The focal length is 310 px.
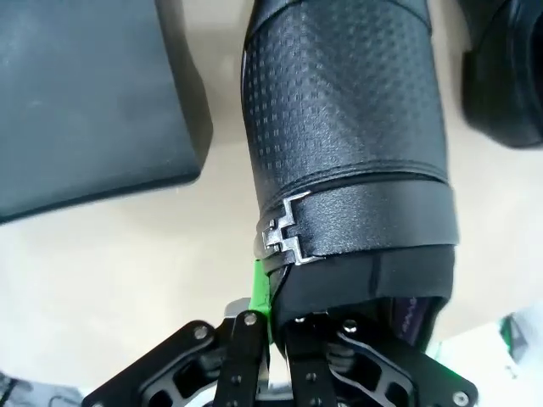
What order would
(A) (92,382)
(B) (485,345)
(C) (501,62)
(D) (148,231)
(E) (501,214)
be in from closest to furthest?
(C) (501,62)
(D) (148,231)
(E) (501,214)
(A) (92,382)
(B) (485,345)

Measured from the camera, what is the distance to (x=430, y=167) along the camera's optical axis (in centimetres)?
9.4

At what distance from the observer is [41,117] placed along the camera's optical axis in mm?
137

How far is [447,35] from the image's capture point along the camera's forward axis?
0.196 m

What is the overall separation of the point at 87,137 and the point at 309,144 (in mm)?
130

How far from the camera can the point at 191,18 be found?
7.21 inches

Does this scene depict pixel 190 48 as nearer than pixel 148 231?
Yes

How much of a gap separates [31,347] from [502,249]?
2.126 feet

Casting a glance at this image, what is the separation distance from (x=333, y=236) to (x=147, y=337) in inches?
11.79

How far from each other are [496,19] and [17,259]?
0.490 meters

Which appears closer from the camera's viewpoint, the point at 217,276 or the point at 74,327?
the point at 217,276

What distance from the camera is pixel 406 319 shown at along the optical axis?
0.330ft

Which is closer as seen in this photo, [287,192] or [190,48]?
[287,192]

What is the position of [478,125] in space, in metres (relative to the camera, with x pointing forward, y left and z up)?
(0.214, -0.176, 0.074)

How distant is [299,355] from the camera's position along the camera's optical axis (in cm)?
8.8

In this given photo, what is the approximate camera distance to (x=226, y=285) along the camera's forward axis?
282mm

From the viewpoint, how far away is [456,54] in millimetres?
204

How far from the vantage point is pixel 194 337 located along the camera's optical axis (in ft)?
0.315

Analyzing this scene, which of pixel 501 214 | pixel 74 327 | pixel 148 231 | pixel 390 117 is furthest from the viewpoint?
pixel 74 327

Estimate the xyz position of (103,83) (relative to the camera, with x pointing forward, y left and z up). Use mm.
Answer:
(133, 88, 67)

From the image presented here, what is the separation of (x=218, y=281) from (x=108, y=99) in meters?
0.192

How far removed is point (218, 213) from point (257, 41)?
16.3 cm

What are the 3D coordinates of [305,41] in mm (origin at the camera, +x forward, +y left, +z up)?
(95, -12, 60)
